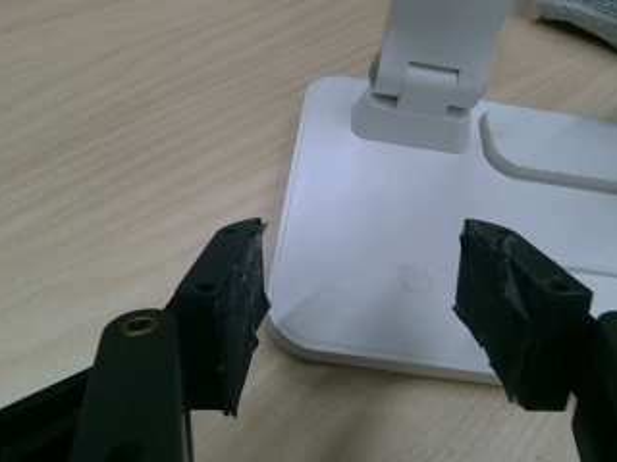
Prompt: Please report the distance between the lens and the spot at pixel column 610, row 414. I need it in millimeters. Reply in plain English.
Response: I'd estimate 58 mm.

Prompt: What's the camera's distance to the spot at pixel column 286, row 224 in millimeters? Reply in plain English.
Response: About 144 mm.

Prompt: Which is nearest the camera out of the spot at pixel column 565, row 422 and the spot at pixel column 473, row 328? Reply in plain English.
Response: The spot at pixel column 473, row 328 is in front.

Prompt: For this image, determine the depth of the spot at pixel column 278, row 320. I need it in millimeters. Reply in plain English.
Response: It's about 125 mm away.

Prompt: Checking: how far is the spot at pixel column 286, row 224 from the spot at pixel column 164, row 283 in millimeters? Reply in plain English.
Response: Around 43 mm, point to point.

Prompt: Please report the distance between the lens and the spot at pixel column 164, row 283. I need it in millimeters. Reply in plain English.
Response: Roughly 135 mm.

